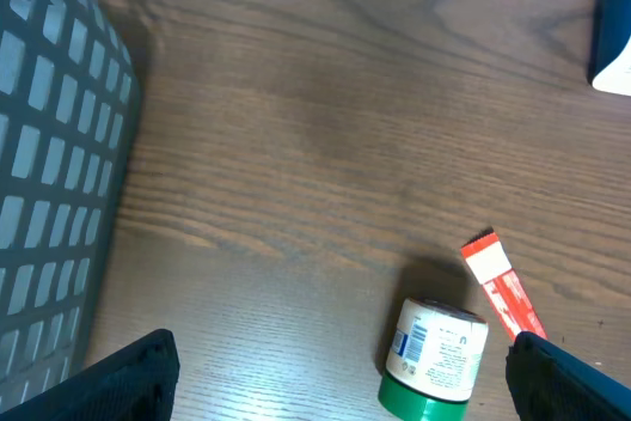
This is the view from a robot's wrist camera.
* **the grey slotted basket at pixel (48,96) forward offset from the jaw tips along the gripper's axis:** 14 centimeters
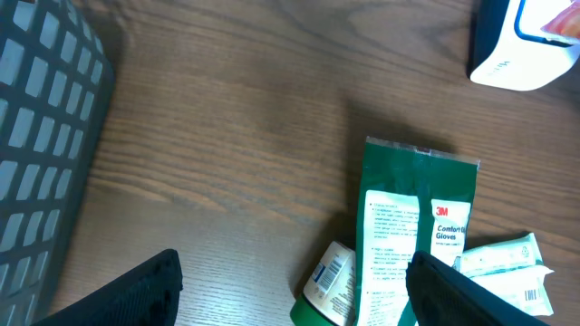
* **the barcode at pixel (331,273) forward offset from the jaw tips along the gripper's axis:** 12 centimeters
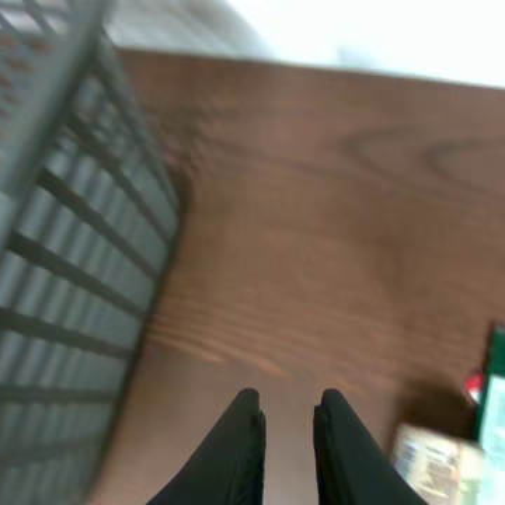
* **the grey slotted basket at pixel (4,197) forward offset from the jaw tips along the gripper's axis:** 11 centimeters
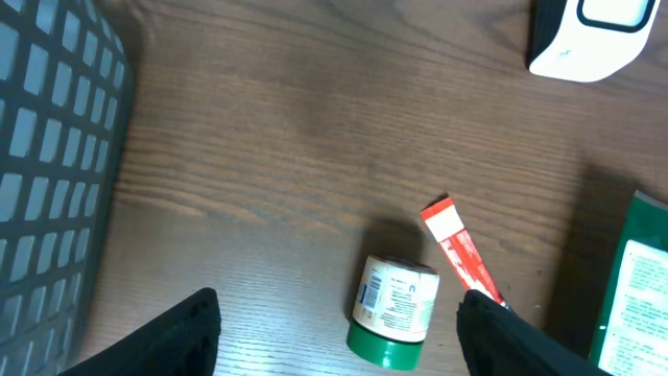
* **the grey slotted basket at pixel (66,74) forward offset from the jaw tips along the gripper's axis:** 15 centimeters
